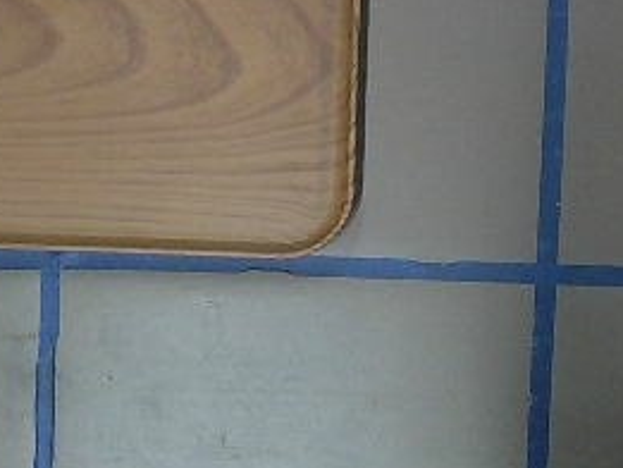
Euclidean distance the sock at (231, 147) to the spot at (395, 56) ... no sock visible
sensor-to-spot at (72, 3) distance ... 54.3 centimeters
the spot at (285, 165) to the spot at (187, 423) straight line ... 13.5 centimeters
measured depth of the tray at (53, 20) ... 54.4 centimeters
